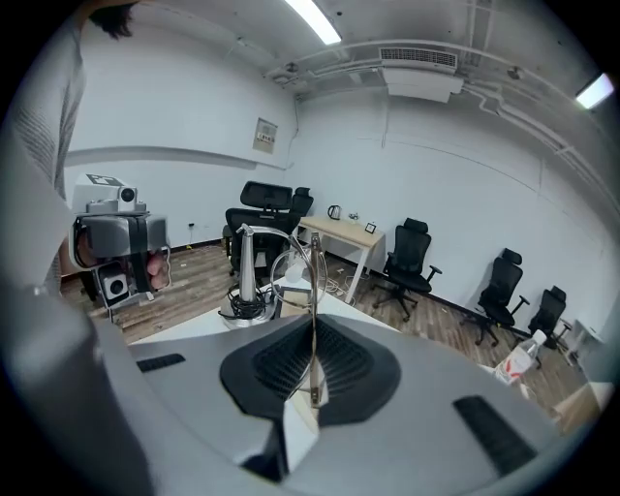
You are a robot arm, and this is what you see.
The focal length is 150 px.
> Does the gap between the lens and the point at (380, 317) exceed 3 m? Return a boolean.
False
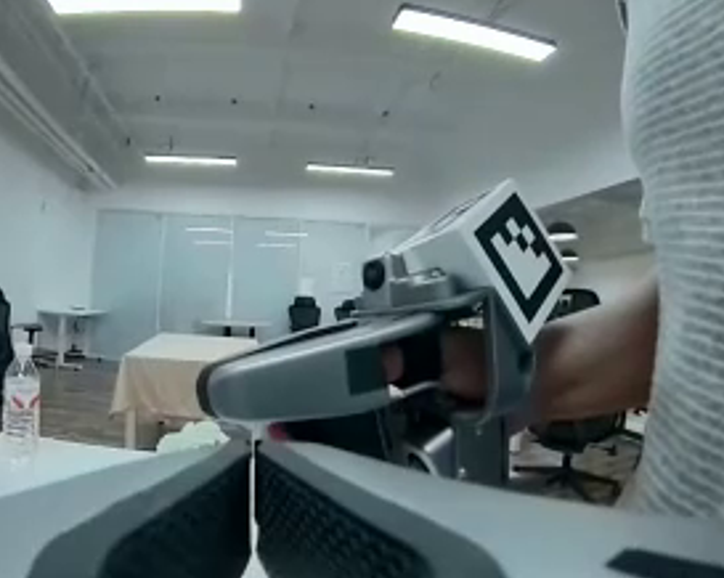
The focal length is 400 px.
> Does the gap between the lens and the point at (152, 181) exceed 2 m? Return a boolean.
True
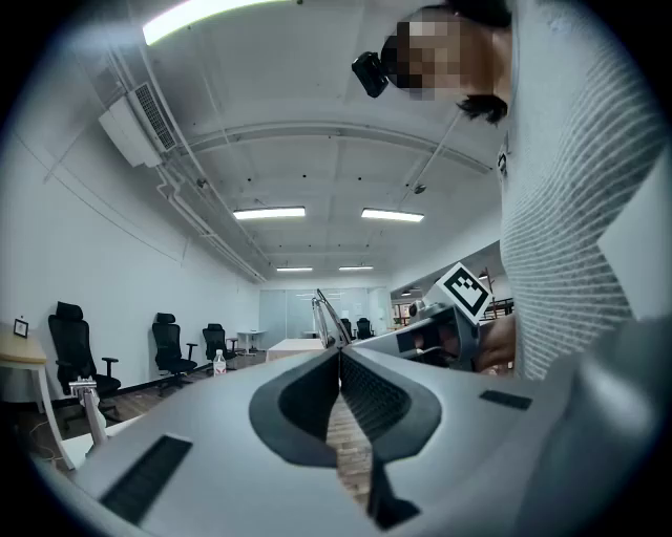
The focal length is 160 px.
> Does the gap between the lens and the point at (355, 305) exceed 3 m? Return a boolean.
True
